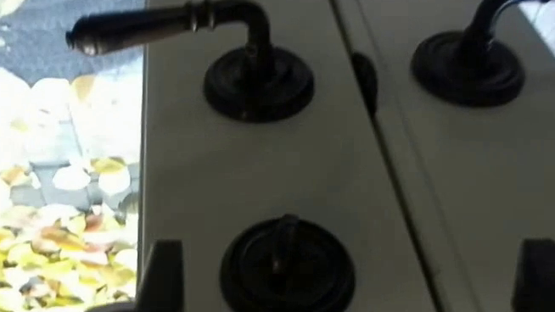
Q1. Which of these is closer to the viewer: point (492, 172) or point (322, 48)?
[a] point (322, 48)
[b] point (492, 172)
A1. b

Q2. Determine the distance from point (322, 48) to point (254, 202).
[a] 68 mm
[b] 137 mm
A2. b

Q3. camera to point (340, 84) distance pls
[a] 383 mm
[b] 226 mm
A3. a

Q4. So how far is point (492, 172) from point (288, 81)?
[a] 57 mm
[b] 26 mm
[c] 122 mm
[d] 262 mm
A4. c

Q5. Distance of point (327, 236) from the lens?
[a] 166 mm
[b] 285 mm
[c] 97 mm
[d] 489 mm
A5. b

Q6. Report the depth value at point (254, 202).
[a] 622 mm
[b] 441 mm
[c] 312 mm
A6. c

